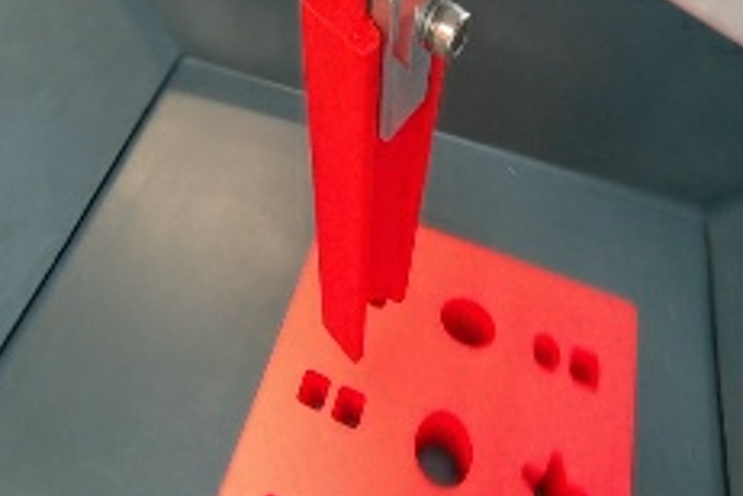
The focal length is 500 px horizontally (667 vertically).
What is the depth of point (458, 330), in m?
0.373
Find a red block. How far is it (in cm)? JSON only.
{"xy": [513, 375], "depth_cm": 32.7}
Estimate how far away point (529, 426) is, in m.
0.311
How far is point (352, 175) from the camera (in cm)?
15.5
